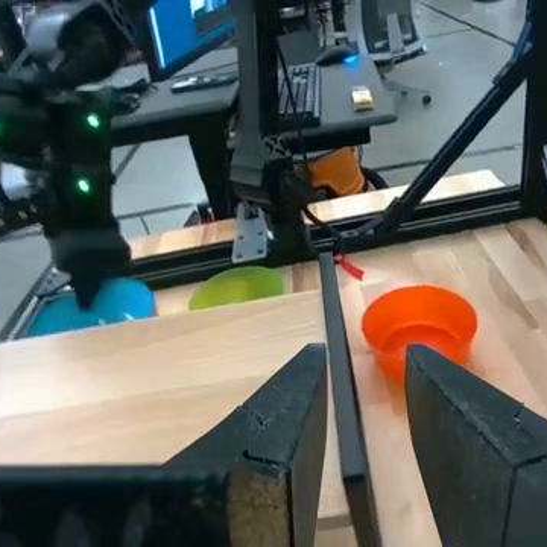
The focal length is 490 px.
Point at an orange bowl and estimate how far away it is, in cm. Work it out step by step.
Pixel: (420, 313)
Edge pixels: (370, 345), (474, 313)
Apparent span = √((474 - 370)² + (345 - 313)²) = 109 px
Real span ≈ 11.5 cm
Depth = focal length · real span / apparent span = 490 · 11.5 / 109 = 51.7 cm
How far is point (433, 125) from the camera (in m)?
3.305
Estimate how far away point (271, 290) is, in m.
0.625
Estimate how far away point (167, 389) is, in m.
0.340
